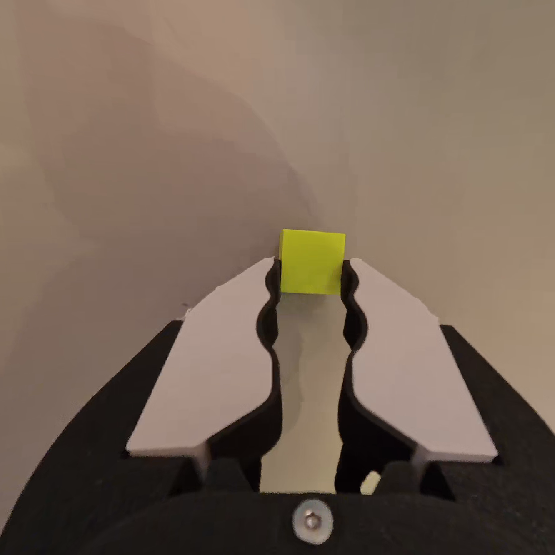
(1) What's the z-distance of the spot at pixel (103, 58) from the camera?
Solution: It's about 16 cm away.
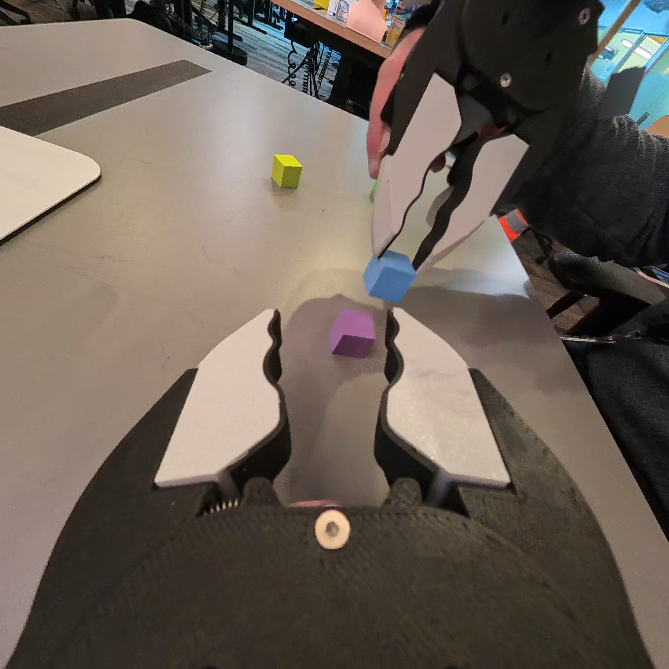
(2) What's the z-distance of the spot at pixel (133, 382) from the camera?
Solution: It's about 16 cm away.
